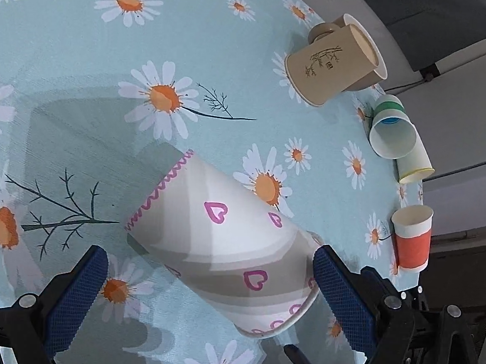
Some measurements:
Horizontally speaking, does the tan cup at (x=339, y=56) need to move left or right to be in the middle of the image?

left

left or right: which way must the orange-banded cup at (x=411, y=221) shift to be centred horizontally in the frame?

left

Relative to the heart-printed cup at (x=227, y=243), tell me if the orange-banded cup at (x=411, y=221) is right or left in the image.

right

Is a finger opening of 2 cm wide enough for the heart-printed cup at (x=227, y=243)?

no

